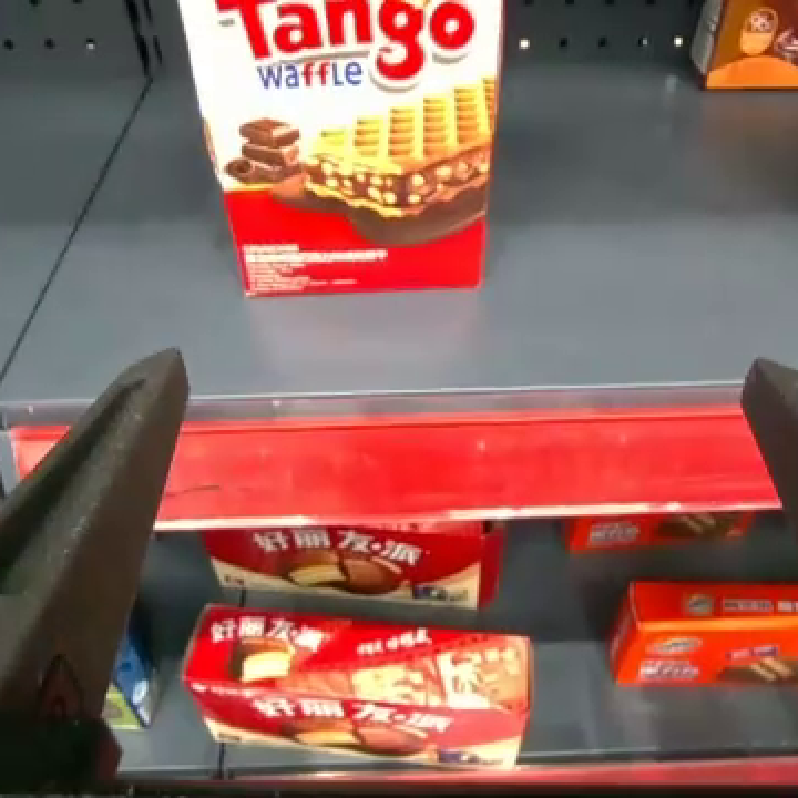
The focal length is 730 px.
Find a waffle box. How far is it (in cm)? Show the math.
Position in the image: (346, 134)
Opposite edges: (209, 148), (493, 148)
Span in pixels = 493 - 209 = 284 px
Physical span ≈ 9.2 cm
Distance = focal length × physical span / span in pixels = 730 × 9.2 / 284 = 23.6 cm
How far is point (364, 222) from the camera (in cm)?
25.4
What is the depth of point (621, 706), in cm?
55.9
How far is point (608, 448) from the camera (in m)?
0.248
